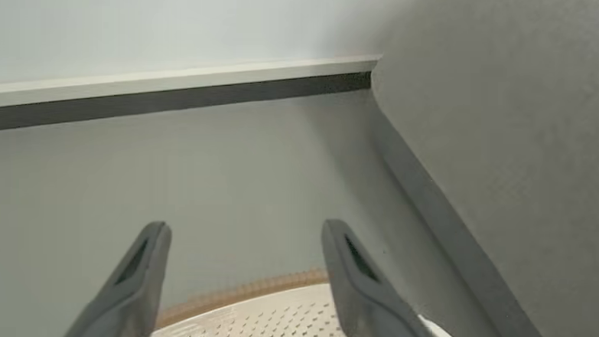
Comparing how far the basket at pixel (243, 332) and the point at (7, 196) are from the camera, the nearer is the basket at pixel (243, 332).
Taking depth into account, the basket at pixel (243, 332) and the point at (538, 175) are three hundred seven millimetres apart.
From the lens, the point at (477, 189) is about four hundred thirty-two millimetres away.
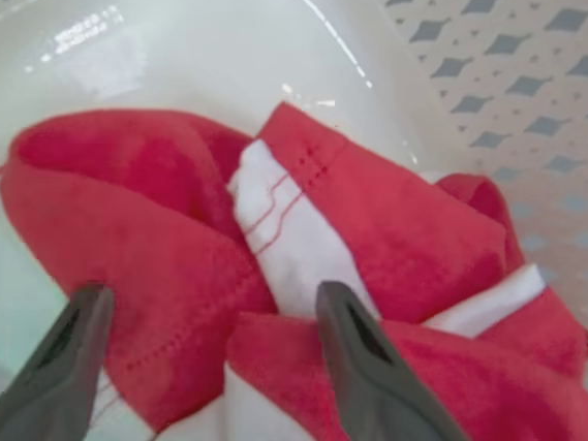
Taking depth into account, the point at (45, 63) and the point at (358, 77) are ninety-six millimetres apart.
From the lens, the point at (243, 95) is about one hundred sixty-four millimetres away.
